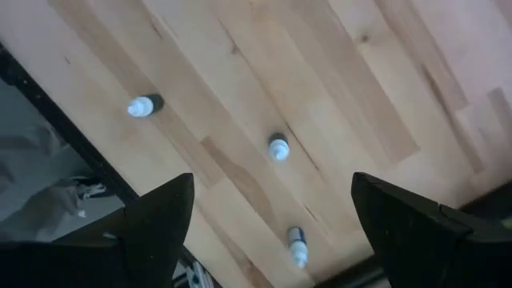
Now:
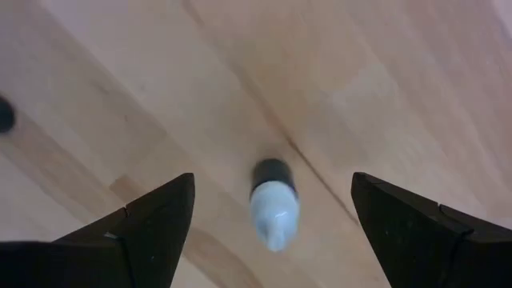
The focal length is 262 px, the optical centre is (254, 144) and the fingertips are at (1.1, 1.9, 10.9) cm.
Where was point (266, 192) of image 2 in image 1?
[274, 147]
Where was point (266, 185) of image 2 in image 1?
[274, 143]
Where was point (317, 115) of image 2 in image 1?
[300, 114]
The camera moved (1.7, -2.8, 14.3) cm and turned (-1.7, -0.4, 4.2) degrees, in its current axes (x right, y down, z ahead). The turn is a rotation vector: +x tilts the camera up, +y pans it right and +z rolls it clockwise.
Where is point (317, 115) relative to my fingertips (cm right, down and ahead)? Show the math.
In image 1: (300, 114)
Lens distortion: small, but the parallax is too slight for a reliable depth
Depth ≈ 11.3 cm
Right of the camera = (x - centre x) × depth / focal length = (317 - 254) × 11.3 / 262 = 2.7 cm
Down from the camera = (y - centre y) × depth / focal length = (115 - 144) × 11.3 / 262 = -1.3 cm
Offset = (right, down, depth) - fingertips = (2.7, -1.3, 11.3) - (1.1, 1.9, 10.9) = (1.6, -3.2, 0.4) cm
Would the fingertips close on that exact spot? no
